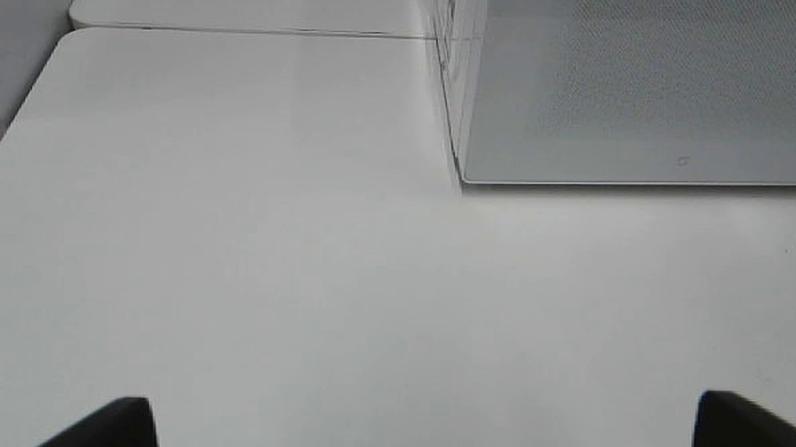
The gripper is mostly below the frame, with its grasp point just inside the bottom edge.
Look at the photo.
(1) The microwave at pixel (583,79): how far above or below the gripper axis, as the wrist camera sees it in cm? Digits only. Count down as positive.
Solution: -3.4
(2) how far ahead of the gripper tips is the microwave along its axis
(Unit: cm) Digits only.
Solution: 33.9
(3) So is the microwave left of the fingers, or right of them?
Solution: right
